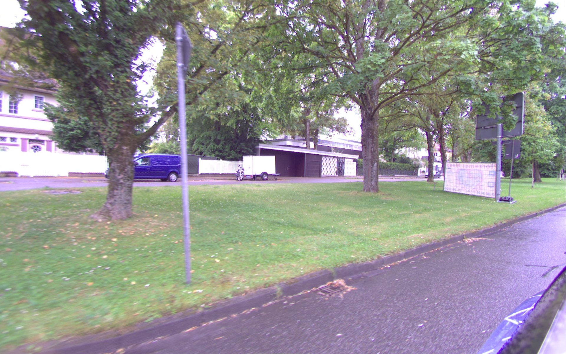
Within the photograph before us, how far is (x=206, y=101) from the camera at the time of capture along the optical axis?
5878mm

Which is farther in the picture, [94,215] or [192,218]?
[192,218]

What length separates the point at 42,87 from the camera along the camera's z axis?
27.9 ft

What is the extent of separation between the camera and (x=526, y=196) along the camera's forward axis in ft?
53.1

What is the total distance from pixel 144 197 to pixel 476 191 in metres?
16.7

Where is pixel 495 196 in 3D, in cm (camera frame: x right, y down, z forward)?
(1122, 115, 1521)

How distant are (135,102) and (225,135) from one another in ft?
80.0

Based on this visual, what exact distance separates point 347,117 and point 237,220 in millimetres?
35922

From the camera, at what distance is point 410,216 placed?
9014 millimetres

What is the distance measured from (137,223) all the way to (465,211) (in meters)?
10.7

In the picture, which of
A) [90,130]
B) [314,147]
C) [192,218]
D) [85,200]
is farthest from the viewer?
[314,147]

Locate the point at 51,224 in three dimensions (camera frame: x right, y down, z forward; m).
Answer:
(-4.51, 0.98, 5.80)

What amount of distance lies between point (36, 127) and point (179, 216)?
81.4 feet

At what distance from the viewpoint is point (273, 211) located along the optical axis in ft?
29.0

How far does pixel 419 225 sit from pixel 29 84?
37.7 ft

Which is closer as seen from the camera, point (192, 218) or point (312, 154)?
point (192, 218)

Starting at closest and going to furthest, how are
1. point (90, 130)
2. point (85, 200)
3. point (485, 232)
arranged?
point (90, 130), point (485, 232), point (85, 200)

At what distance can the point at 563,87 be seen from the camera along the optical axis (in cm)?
2894

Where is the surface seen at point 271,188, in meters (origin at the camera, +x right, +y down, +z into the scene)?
(-0.40, 0.71, 14.53)

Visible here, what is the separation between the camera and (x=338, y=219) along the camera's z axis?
849 cm

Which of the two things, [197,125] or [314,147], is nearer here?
[197,125]

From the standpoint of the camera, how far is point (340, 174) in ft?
138

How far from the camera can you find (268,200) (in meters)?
10.8
